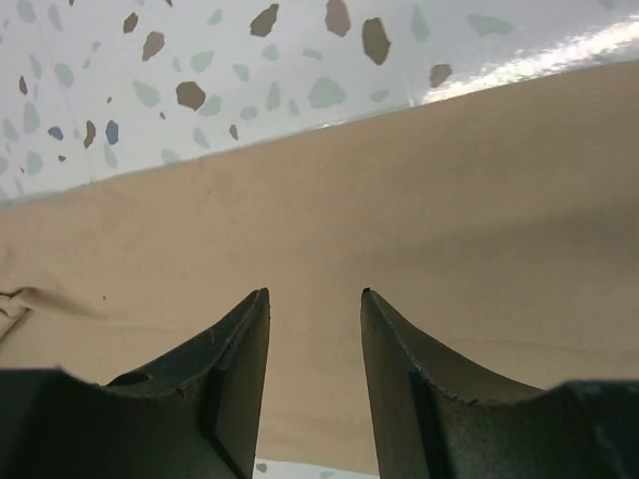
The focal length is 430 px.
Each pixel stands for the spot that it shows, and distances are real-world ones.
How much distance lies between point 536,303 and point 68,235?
320 mm

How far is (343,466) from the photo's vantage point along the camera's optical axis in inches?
10.46

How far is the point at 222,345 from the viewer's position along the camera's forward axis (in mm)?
93

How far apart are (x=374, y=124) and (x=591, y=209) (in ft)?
0.333

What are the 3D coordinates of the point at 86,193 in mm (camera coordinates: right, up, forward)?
(-167, 33, 304)

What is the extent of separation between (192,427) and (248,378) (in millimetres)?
46

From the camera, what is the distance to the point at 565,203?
0.181 metres

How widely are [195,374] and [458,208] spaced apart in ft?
0.514

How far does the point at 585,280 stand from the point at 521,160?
59mm

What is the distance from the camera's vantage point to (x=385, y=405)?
97 millimetres

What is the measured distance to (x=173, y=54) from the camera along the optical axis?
0.805 ft

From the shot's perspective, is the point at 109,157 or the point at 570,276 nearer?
the point at 570,276

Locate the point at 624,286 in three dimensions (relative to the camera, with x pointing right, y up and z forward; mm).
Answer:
(129, -20, 179)

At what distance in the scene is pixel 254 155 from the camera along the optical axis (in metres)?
0.239

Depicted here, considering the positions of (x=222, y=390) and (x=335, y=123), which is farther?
(x=335, y=123)

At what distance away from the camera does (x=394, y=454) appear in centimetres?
8.7

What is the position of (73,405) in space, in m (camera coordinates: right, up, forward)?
(-0.022, -0.015, 0.037)

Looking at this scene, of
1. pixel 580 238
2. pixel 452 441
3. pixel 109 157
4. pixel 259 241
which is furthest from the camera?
pixel 109 157

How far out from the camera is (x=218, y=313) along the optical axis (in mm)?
279

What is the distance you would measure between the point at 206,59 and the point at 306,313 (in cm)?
15.4

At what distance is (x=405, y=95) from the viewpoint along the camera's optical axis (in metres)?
0.198

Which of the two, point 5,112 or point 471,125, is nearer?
point 471,125

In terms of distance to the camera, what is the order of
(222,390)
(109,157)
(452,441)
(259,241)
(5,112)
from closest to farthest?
(452,441) → (222,390) → (259,241) → (109,157) → (5,112)
